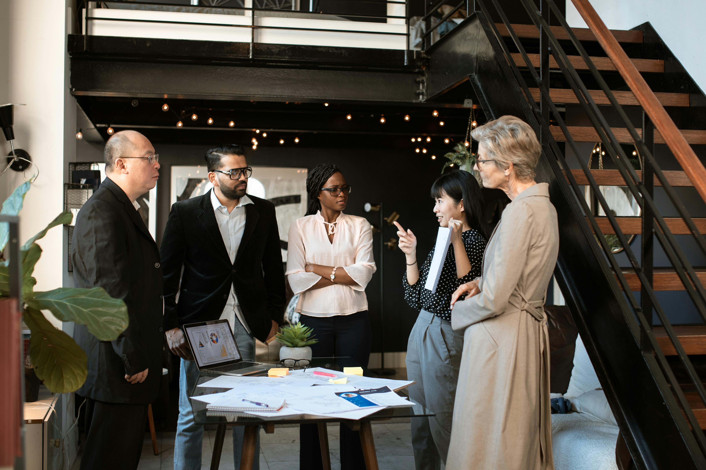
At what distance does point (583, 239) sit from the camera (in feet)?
9.40

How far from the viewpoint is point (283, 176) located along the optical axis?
7932 millimetres

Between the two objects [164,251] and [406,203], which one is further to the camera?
[406,203]

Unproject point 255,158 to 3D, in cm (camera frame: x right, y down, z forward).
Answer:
(-113, -89, 791)

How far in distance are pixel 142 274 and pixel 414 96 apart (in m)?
2.70

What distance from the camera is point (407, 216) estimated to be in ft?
27.1

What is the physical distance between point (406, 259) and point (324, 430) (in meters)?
1.41

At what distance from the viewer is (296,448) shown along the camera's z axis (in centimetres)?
508

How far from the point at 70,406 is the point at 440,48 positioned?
141 inches

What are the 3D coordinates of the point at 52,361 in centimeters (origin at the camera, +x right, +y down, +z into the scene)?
(-79, 33, 182)

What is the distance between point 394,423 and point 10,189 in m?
3.45

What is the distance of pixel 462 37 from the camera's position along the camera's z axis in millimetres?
4172

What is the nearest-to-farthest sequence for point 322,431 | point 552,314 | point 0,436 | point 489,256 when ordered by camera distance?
point 0,436, point 489,256, point 322,431, point 552,314

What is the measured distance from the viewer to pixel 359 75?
15.8 feet

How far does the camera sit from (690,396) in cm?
264

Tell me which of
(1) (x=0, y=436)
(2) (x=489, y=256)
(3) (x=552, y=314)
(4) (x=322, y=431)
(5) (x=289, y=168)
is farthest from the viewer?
(5) (x=289, y=168)

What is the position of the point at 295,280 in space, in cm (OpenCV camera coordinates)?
(-31, 24, 367)

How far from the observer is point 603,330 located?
2746 mm

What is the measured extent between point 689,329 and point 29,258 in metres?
2.61

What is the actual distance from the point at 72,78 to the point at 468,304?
3.26 meters

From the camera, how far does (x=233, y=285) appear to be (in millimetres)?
3656

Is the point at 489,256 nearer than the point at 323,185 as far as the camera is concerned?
Yes

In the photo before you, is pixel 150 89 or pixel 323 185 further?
pixel 150 89
